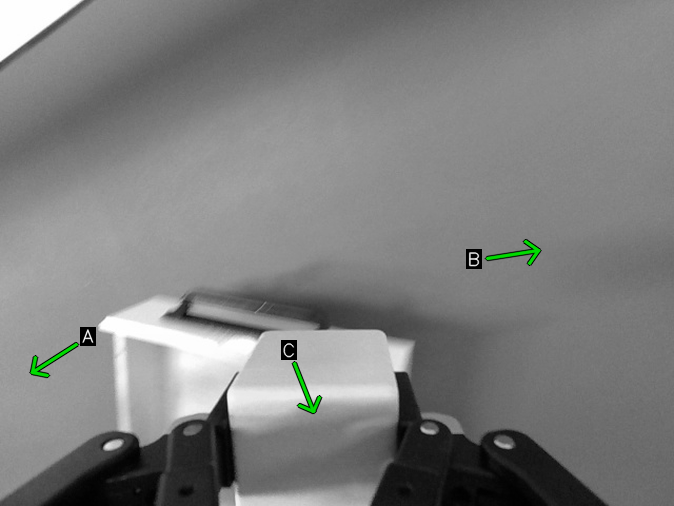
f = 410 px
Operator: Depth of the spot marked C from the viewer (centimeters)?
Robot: 11.3 centimetres
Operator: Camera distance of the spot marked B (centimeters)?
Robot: 45.1 centimetres
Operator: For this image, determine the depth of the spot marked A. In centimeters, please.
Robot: 75.3 centimetres
